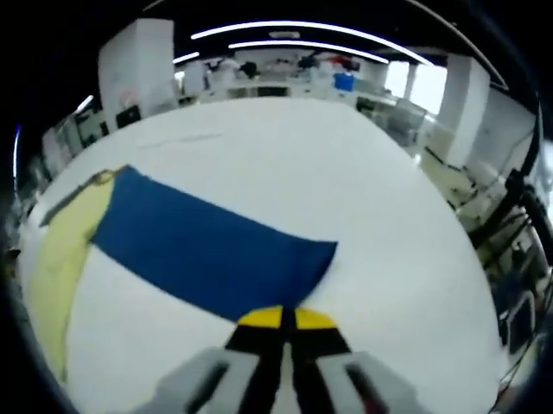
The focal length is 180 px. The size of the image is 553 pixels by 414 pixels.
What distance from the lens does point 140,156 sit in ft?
1.079

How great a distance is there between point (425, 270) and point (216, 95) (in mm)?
2493

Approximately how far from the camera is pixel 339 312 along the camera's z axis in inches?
4.88

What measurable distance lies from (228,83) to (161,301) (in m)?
2.532

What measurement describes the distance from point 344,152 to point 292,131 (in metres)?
0.142

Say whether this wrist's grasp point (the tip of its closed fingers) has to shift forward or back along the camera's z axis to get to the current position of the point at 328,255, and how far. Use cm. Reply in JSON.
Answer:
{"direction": "forward", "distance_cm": 2.0}

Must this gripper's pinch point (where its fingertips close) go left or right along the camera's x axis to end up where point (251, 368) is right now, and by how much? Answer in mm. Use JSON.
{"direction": "left", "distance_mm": 24}

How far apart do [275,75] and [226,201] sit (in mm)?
3745

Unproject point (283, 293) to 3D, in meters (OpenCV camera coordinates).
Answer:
(-0.001, 0.051, 0.123)

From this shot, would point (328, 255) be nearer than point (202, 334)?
No

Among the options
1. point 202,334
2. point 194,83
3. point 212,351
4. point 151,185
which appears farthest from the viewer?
point 194,83

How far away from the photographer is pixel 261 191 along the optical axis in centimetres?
22.1

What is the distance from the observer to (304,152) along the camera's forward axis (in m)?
0.305

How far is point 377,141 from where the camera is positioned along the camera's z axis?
387mm

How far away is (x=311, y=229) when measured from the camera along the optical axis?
0.594ft

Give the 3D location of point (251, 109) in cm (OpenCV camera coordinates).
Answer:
(-12.1, -41.6, 56.6)

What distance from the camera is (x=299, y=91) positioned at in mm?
1735

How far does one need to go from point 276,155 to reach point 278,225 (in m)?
0.158

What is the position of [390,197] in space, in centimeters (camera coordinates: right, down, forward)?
(14.9, -3.5, 22.5)

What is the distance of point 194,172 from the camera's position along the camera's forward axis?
255 mm

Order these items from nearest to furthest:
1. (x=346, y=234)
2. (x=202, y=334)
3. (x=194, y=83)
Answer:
(x=202, y=334) → (x=346, y=234) → (x=194, y=83)

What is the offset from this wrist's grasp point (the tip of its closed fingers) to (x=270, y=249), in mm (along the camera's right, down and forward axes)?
(-24, -32, 30)

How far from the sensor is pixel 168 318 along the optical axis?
11.0 centimetres

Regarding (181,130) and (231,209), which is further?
(181,130)

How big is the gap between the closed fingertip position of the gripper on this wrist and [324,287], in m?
0.023

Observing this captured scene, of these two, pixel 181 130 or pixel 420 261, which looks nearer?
pixel 420 261

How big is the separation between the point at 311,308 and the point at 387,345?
0.073m
